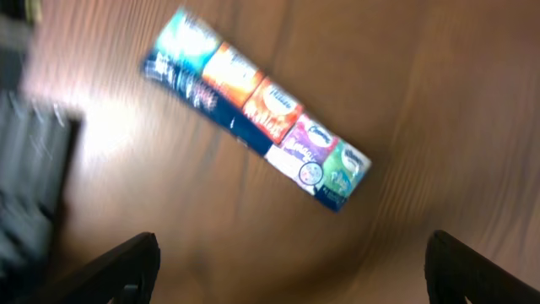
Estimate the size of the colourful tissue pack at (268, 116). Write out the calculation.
Physical size ≈ 26.4 cm
Edges: (159, 38), (359, 182)
Apparent size = √((359 − 159)² + (182 − 38)²) = 246 px
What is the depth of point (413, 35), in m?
0.375
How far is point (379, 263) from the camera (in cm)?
39.8
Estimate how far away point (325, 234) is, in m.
0.378
